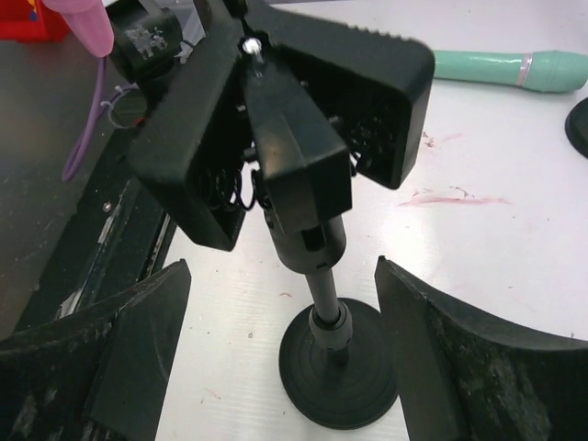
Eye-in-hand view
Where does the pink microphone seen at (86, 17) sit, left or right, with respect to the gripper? left
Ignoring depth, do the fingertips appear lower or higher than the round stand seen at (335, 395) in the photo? higher
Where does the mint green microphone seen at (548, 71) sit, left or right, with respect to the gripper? right
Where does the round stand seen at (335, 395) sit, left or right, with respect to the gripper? right
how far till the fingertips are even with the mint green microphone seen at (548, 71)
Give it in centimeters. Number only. 31.3
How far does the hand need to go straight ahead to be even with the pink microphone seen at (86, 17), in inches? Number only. 5.2
